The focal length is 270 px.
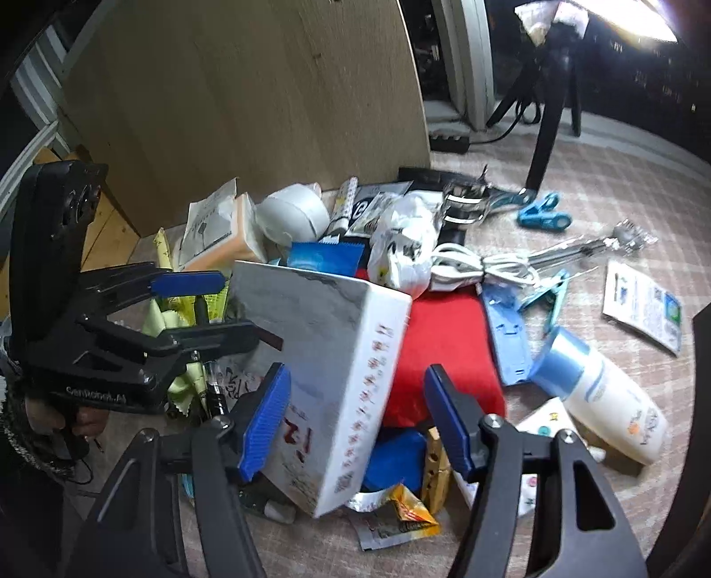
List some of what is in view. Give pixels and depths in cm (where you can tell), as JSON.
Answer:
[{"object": "lotion bottle", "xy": [609, 400]}, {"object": "black pen", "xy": [213, 391], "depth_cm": 15.6}, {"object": "red cloth", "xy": [445, 351], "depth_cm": 13.9}, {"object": "white box", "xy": [329, 378], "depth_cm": 10.9}]

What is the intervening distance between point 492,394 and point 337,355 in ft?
0.286

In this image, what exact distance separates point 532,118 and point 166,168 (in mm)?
519

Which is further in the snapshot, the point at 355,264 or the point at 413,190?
the point at 413,190

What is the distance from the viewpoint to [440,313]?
156 millimetres

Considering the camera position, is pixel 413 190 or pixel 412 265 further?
pixel 413 190

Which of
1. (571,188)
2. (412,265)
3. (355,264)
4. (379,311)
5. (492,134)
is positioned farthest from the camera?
(492,134)

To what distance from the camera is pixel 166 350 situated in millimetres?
100

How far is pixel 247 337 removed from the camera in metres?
0.139

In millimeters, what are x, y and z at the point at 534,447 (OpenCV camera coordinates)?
(58, 49, 65)

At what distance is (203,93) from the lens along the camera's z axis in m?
0.204

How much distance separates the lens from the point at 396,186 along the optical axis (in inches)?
9.59

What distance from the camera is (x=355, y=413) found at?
0.108m

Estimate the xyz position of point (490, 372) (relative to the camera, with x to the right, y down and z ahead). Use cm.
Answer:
(7.3, 4.2, 13.3)

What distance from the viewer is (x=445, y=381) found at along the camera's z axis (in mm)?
99

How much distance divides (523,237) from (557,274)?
1.93 inches

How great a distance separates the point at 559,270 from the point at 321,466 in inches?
8.22

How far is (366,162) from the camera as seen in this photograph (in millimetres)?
258
